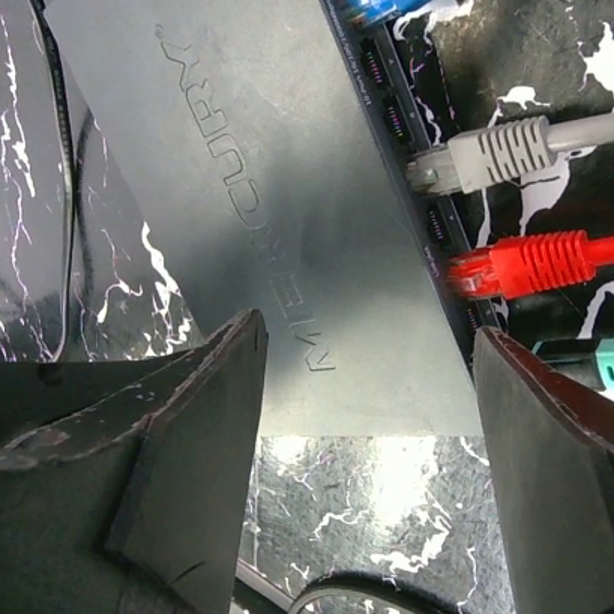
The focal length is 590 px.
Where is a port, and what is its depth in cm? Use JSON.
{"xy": [370, 59], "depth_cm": 14.1}
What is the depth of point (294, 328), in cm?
17.8
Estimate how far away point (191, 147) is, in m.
0.17
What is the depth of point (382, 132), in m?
0.14
